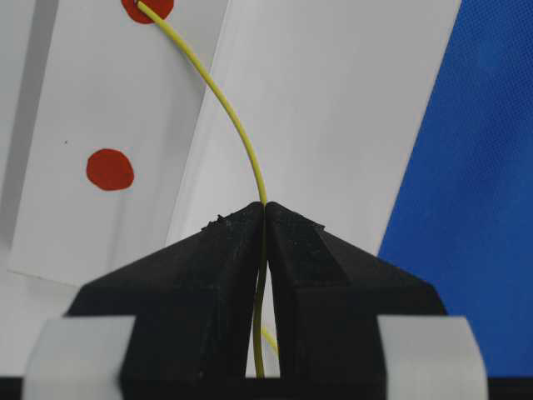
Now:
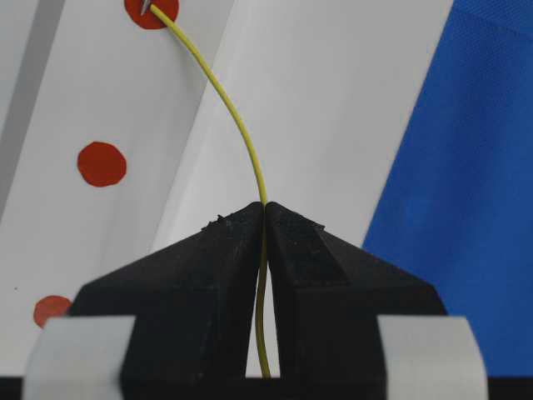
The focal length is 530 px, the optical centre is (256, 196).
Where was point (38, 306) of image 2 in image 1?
[91, 161]
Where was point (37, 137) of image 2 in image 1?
out of view
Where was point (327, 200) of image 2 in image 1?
[391, 39]
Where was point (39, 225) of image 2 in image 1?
[86, 70]
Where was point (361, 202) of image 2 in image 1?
[427, 41]
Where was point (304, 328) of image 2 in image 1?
on the gripper
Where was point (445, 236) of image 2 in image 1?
[519, 82]
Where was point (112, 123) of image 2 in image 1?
out of view
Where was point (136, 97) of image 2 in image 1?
out of view
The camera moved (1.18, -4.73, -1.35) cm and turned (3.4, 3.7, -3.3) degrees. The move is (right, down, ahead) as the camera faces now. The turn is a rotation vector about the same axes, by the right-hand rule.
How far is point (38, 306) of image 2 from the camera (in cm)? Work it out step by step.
Match in image 1: (91, 161)
Lens distortion: small
With the camera's turn undone = (91, 161) rotated by (-3.4, -3.7, 3.3) degrees = (55, 181)
Shift in y = 181 - 306 = -125 px
Pixels from centre = 181 - 196 = -15 px
Depth = (focal length × move down - pixels from centre × move ahead) / shift = (530 × (-4.73) - (-15) × (-1.35)) / (-125) = (-2506.9 - 20.25) / (-125) = -2527.15 / (-125) = 20.2 cm
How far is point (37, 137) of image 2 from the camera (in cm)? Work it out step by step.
Match in image 1: out of view, so can't triangulate
Depth by eye ≈ 18.9 cm
